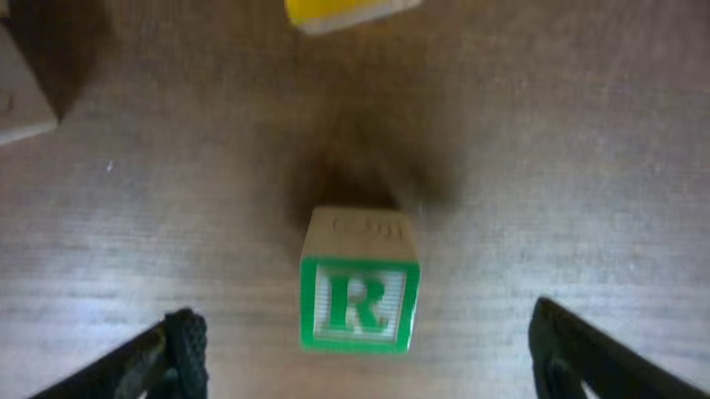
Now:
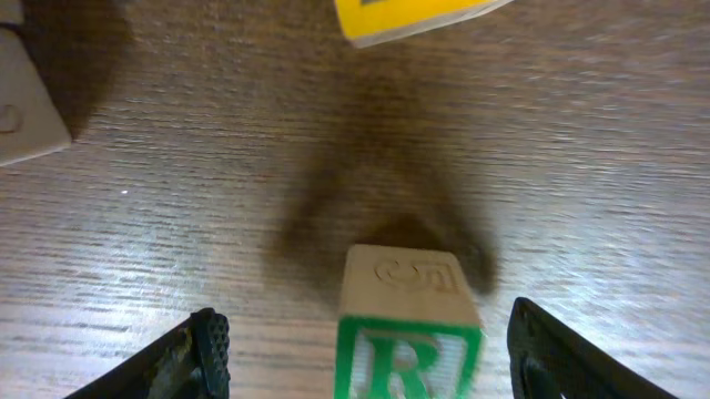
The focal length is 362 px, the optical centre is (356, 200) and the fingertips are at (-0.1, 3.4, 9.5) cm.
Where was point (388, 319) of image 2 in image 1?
[342, 260]
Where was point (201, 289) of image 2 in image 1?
[182, 256]
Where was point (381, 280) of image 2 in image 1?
[337, 231]
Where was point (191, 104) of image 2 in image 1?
[167, 87]
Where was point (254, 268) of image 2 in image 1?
[230, 234]
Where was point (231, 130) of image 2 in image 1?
[204, 110]
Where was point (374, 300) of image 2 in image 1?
[331, 246]
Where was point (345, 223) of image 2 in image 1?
[309, 188]
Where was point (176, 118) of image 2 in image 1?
[155, 99]
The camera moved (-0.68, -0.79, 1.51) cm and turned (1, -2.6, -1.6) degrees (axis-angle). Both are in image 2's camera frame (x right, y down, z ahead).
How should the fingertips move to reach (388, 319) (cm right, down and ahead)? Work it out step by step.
In image 1: (342, 260)
Lens distortion: small
With the camera's turn undone = (342, 260) rotated by (-1, 2.6, 1.6) degrees = (357, 266)
Disparity in y = 266 - 319 = -53 px
Pixels from centre = 266 - 200 = 66 px
Depth = (focal length * move down - pixels from centre * move ahead) / disparity = (362 * (-0.79) - 66 * 1.51) / (-53) = (-285.98 - 99.66) / (-53) = -385.64 / (-53) = 7.3 cm
Right of the camera = (x - centre x) * depth / focal length = (388 - 356) * 7.3 / 362 = 0.6 cm
Down from the camera = (y - centre y) * depth / focal length = (319 - 200) * 7.3 / 362 = 2.4 cm
From the fingertips = (right, down, depth) - fingertips = (0.6, 2.4, 7.3) - (-0.1, 3.4, 9.5) = (0.7, -1.0, -2.2) cm
Is that point where the fingertips would close? no
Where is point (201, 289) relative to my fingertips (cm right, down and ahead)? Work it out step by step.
In image 1: (182, 256)
Lens distortion: small
With the camera's turn undone = (182, 256) rotated by (-1, 2.6, 1.6) degrees = (200, 257)
Disparity in y = 257 - 289 = -32 px
Pixels from centre = 257 - 200 = 57 px
Depth = (focal length * move down - pixels from centre * move ahead) / disparity = (362 * (-0.79) - 57 * 1.51) / (-32) = (-285.98 - 86.07) / (-32) = -372.05 / (-32) = 11.6 cm
Right of the camera = (x - centre x) * depth / focal length = (201 - 356) * 11.6 / 362 = -5.0 cm
Down from the camera = (y - centre y) * depth / focal length = (289 - 200) * 11.6 / 362 = 2.9 cm
From the fingertips = (right, down, depth) - fingertips = (-5.0, 2.9, 11.6) - (-0.1, 3.4, 9.5) = (-4.9, -0.5, 2.1) cm
Is that point where the fingertips would close? no
